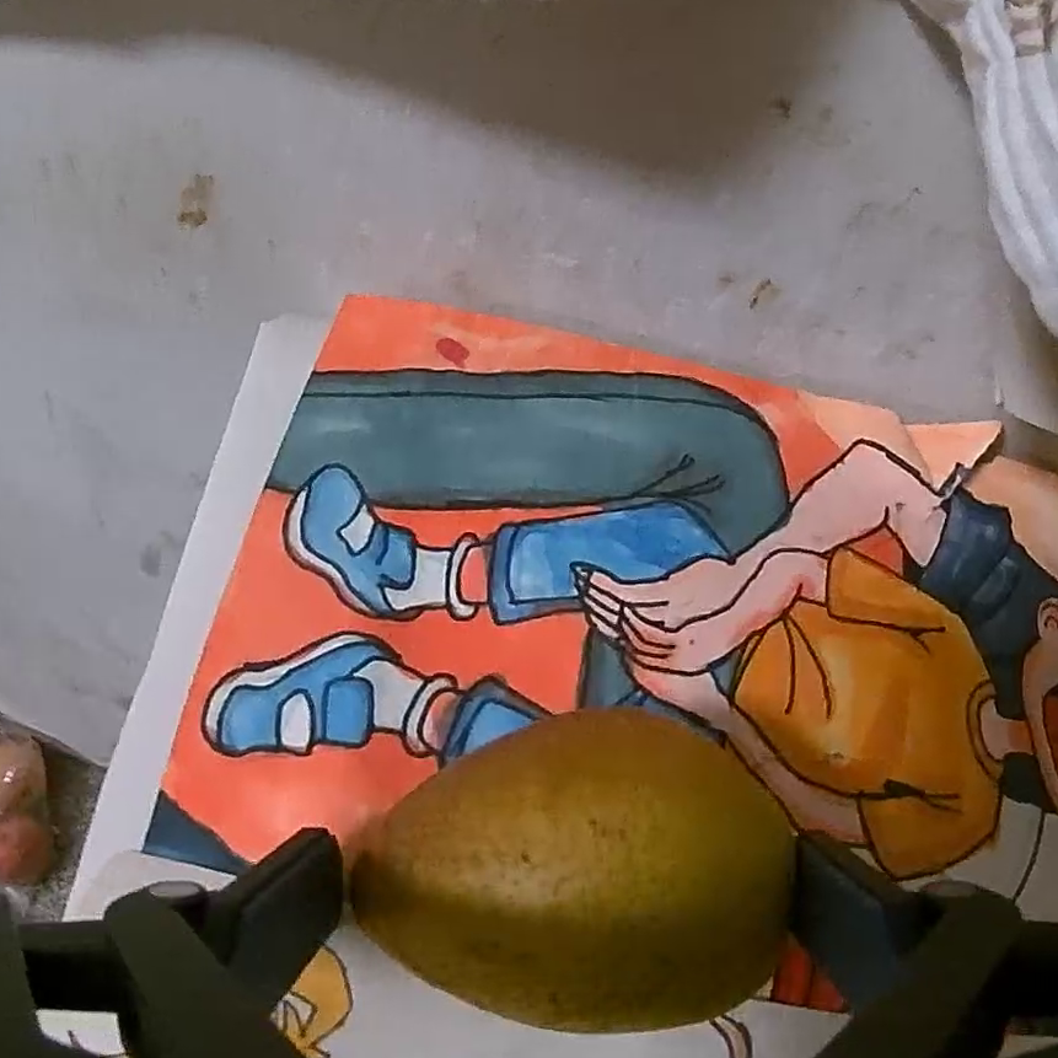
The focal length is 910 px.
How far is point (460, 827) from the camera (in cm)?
13.8
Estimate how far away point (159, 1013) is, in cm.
7.1
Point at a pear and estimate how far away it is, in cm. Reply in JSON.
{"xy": [574, 873], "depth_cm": 13.1}
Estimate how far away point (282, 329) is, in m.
0.222
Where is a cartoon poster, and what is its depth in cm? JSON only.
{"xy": [504, 510], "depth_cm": 20.3}
